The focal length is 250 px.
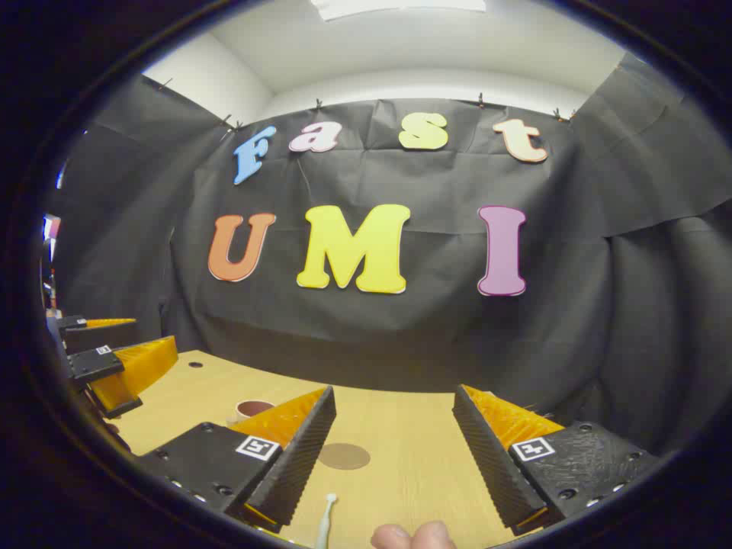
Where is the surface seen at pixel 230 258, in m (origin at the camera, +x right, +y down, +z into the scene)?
(-0.540, -0.073, 0.862)

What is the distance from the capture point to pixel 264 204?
34.79 inches

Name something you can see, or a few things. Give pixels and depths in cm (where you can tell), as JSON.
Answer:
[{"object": "coaster", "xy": [344, 456], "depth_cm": 33.3}, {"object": "cup", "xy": [253, 409]}, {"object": "pale toothbrush", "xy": [325, 520]}]

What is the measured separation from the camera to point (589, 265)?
0.563m

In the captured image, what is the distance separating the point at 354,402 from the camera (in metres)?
0.589

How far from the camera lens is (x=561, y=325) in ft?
1.852

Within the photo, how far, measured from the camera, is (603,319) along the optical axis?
0.522 m

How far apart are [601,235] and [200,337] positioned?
165.2 centimetres

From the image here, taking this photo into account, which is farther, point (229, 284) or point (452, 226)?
point (229, 284)

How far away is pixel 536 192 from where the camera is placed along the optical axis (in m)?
0.631

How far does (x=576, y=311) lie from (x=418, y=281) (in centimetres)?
54.0

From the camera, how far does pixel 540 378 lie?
21.95 inches

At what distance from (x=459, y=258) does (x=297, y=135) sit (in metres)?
0.935

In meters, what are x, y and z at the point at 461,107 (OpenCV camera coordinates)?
(0.383, -0.852, 0.776)

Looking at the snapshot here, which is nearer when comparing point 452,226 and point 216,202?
point 452,226

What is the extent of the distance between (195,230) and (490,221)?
1.245 metres

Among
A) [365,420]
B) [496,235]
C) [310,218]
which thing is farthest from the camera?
[310,218]

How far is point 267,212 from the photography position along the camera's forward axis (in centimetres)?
87.1
